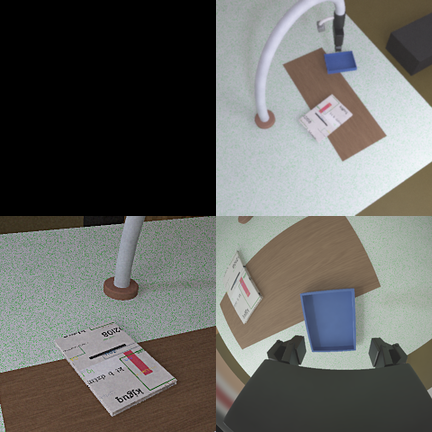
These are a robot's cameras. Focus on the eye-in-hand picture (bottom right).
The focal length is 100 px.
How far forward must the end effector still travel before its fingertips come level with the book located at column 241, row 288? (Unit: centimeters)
Depth-wise, along the approach, the book located at column 241, row 288 lies in front of the fingers by 12.1 centimetres.

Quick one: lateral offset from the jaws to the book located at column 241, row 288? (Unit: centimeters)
The arm's lateral step to align the jaws with the book located at column 241, row 288 is 29.5 centimetres to the left.

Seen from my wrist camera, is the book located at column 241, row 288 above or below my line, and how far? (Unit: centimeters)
The up/down move of the end effector in its own frame that lines it up with the book located at column 241, row 288 is 7.3 centimetres up.

